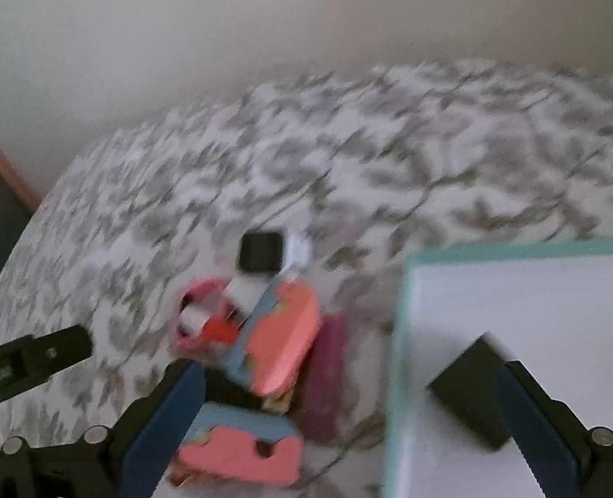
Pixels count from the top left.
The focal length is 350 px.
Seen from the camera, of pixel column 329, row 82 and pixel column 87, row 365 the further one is pixel column 329, row 82.
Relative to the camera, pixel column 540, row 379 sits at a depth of 0.151 meters.
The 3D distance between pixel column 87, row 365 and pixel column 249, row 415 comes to 0.225 meters.
